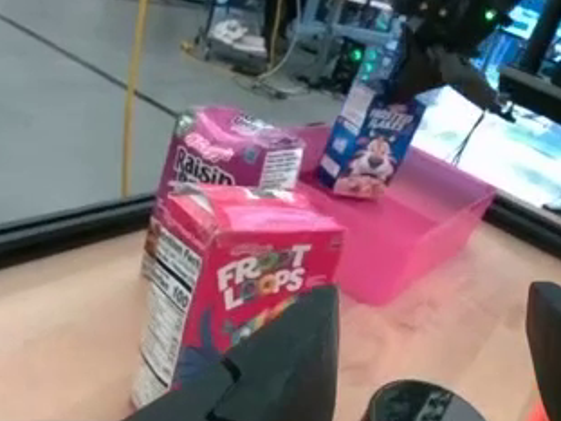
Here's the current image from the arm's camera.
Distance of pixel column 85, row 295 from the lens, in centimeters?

37.7 cm

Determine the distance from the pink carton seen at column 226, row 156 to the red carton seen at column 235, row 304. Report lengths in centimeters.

11.3 cm

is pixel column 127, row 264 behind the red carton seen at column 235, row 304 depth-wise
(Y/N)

Y

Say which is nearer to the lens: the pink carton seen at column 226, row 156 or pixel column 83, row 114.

the pink carton seen at column 226, row 156

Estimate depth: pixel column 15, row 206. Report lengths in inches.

82.2 in

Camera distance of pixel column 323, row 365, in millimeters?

88 mm

